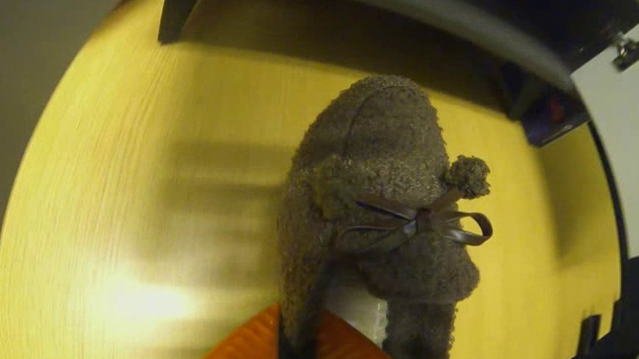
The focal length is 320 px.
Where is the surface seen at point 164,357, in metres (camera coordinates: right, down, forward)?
(-0.086, 0.115, 0.137)

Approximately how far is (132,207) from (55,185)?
59mm

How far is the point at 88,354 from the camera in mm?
122

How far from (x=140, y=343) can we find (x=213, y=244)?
0.083m

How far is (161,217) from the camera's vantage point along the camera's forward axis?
17.0 cm

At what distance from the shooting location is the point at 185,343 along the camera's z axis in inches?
5.68

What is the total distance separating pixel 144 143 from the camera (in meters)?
0.181

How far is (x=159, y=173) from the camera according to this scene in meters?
0.178

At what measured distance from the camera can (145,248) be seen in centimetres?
16.0

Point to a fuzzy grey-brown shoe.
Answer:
[372,197]

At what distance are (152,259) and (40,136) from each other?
5.11 inches

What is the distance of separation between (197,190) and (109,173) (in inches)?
2.37

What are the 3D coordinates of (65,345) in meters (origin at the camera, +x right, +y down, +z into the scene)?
(-0.149, 0.114, 0.118)

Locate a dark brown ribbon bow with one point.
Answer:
[422, 220]

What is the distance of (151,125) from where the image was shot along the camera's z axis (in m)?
0.187

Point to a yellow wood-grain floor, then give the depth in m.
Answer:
(140, 216), 0.166 m

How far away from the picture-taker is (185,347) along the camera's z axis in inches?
5.63
